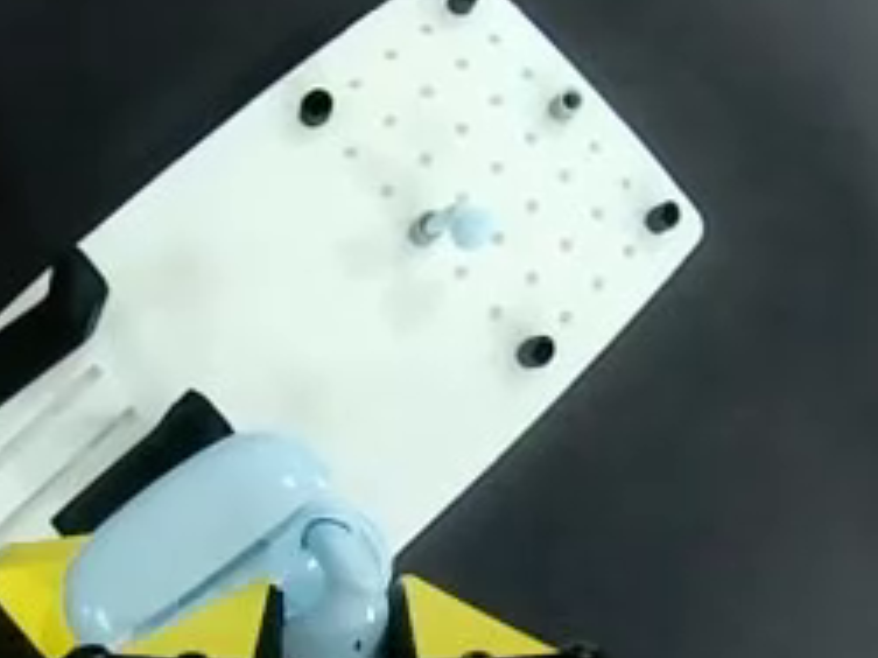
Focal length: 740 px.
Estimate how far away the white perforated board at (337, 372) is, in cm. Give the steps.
True span ≈ 15.8 cm
Endpoints: (164, 175), (450, 502)
Span in the image = √((450 − 164)² + (502 − 175)²) = 434 px
Distance from the camera = focal length × true span ÷ span in the image = 740 × 15.8 ÷ 434 = 26.9 cm
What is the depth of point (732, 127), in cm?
30.6
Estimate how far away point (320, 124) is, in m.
0.269
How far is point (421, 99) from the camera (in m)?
0.279
